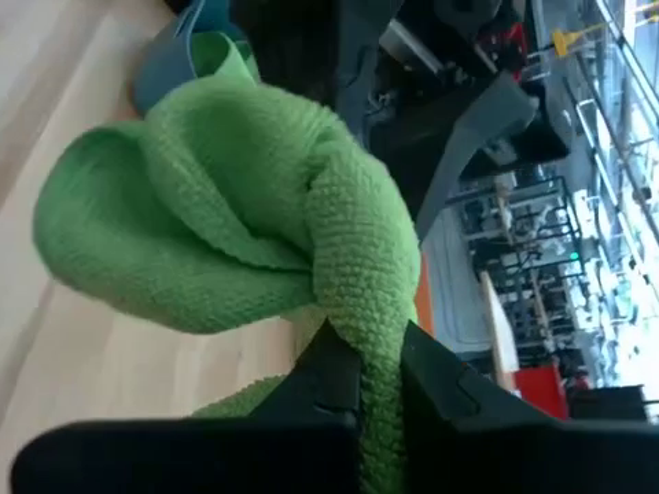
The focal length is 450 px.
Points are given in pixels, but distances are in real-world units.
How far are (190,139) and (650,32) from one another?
5063 millimetres

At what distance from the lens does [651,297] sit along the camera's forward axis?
3.932 m

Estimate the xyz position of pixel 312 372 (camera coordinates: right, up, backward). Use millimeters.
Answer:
(-3, -20, -72)

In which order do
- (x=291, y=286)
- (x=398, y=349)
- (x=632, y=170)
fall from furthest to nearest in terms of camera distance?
(x=632, y=170), (x=291, y=286), (x=398, y=349)

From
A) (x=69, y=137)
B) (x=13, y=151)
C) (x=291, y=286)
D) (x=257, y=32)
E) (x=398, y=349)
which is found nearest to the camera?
(x=398, y=349)

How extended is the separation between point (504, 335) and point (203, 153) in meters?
2.403

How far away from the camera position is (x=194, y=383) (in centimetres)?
35.8

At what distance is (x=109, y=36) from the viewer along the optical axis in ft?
1.169

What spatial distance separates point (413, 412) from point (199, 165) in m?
0.073

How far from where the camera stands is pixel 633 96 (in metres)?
4.060

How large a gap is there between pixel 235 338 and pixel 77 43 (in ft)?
0.894

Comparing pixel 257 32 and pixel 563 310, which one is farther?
pixel 563 310

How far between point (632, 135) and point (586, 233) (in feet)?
3.217

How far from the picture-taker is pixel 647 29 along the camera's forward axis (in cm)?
388.8

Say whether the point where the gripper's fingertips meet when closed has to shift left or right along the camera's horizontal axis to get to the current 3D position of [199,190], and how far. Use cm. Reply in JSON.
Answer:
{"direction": "left", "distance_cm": 4.0}

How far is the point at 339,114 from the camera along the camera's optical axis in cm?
11.9

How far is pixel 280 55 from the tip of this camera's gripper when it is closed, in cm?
8.8

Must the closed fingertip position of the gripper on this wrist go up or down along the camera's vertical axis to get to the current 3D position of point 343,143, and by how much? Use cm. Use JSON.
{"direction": "up", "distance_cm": 4.3}

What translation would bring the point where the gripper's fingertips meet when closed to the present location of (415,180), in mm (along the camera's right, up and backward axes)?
(19, 41, -39)

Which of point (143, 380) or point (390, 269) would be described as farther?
point (143, 380)

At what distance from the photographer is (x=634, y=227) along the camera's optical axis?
4099mm

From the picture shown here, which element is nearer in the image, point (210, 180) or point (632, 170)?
point (210, 180)

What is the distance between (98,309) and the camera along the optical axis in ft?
0.972

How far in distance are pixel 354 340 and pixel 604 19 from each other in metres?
5.246

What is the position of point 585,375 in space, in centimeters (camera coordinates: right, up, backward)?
(222.3, -111.6, -385.0)

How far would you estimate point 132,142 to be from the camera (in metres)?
0.112

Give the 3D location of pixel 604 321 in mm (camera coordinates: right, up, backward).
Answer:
(2482, -676, -4003)
